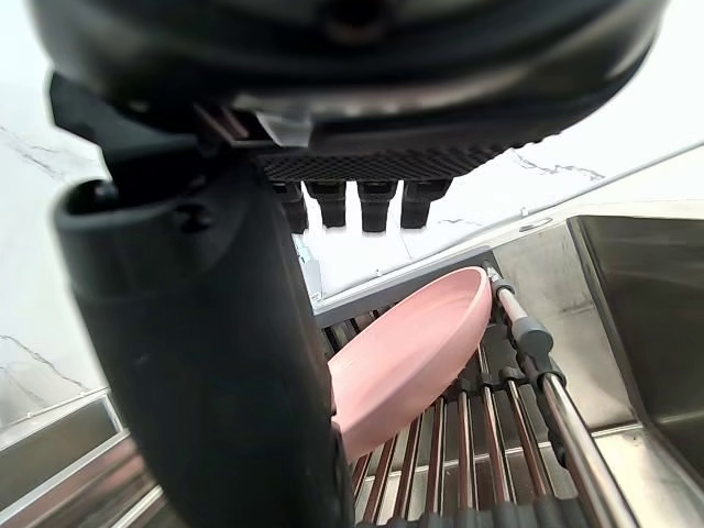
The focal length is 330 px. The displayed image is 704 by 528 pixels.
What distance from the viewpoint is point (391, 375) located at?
24.7 cm

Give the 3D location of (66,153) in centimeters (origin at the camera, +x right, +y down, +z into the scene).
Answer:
(-51.4, -20.4, 58.6)

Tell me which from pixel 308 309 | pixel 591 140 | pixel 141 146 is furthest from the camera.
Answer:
pixel 591 140

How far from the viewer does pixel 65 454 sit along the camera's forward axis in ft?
1.571

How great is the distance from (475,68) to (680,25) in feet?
1.636

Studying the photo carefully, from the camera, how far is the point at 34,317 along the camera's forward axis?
66.4 cm

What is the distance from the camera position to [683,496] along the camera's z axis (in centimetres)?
20.3

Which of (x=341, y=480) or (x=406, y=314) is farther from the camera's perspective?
(x=406, y=314)

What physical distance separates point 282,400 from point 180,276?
2.9 cm

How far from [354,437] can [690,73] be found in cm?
50.2

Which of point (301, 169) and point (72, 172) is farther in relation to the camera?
point (72, 172)

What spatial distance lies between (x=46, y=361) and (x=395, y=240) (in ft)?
2.471

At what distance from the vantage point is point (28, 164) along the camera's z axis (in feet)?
2.004

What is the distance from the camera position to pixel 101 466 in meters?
0.199

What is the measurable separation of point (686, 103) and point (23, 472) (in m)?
0.923

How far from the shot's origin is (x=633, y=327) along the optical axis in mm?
259

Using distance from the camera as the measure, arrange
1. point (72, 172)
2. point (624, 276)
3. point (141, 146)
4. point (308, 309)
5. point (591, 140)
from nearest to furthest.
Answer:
point (141, 146) → point (308, 309) → point (624, 276) → point (591, 140) → point (72, 172)

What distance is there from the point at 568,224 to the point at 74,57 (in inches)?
12.97

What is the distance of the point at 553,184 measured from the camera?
39.5 cm

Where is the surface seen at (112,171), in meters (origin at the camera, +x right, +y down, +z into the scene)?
(-0.036, -0.014, 0.049)

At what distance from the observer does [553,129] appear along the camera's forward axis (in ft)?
0.199

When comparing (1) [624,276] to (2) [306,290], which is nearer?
(2) [306,290]

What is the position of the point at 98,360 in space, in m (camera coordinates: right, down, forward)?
(-0.038, 0.014, 0.049)
